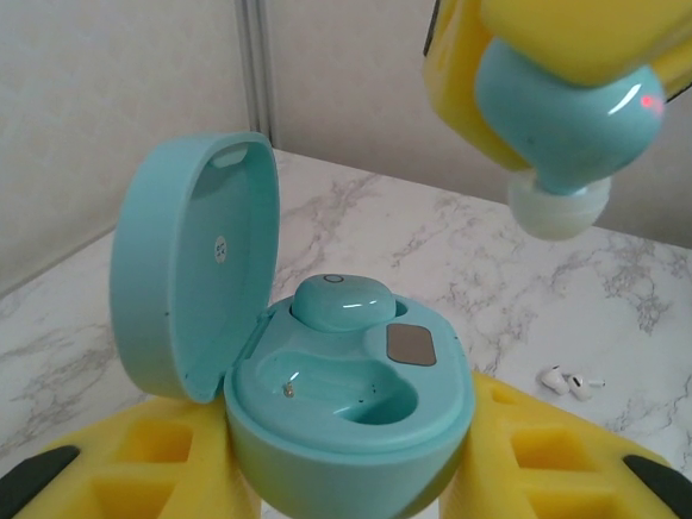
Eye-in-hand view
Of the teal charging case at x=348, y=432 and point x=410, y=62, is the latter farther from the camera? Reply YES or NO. YES
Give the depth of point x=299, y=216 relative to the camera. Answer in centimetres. About 62.1 cm.
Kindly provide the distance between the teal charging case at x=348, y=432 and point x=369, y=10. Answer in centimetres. Roughly 71.6 cm in a straight line.
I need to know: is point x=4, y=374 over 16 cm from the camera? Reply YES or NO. YES
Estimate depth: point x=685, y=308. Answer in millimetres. That's 481 mm.
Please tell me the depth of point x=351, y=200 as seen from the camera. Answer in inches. Around 25.8 in.
